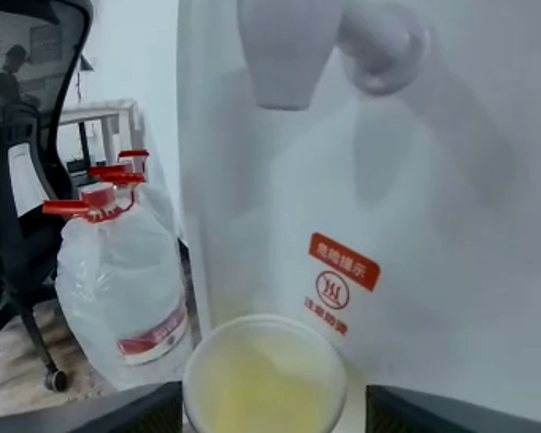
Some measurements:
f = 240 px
Q1. Report the depth value at the point at (354, 164). Measure in centimetres.
A1. About 7.9 centimetres

Q2. Give me the depth of the point at (376, 249). Measure in centimetres.
A2. About 7.7 centimetres

Q3. Which is closer: the point at (416, 340), the point at (119, 91)?
A3. The point at (416, 340)

Q4. camera to the point at (308, 359) distance pls
Measure in centimetres.
A4. About 8.7 centimetres

